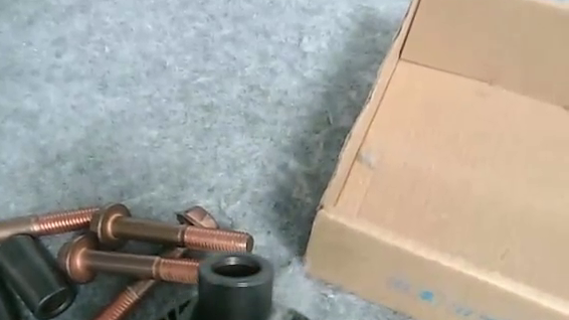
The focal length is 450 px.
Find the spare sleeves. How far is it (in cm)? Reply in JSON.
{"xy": [31, 277], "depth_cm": 18.2}
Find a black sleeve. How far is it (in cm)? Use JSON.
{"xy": [232, 286], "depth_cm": 11.0}
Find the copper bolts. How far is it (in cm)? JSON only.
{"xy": [149, 229], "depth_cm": 19.0}
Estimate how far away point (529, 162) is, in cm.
22.5
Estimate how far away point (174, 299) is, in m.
0.19
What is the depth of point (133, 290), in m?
0.19
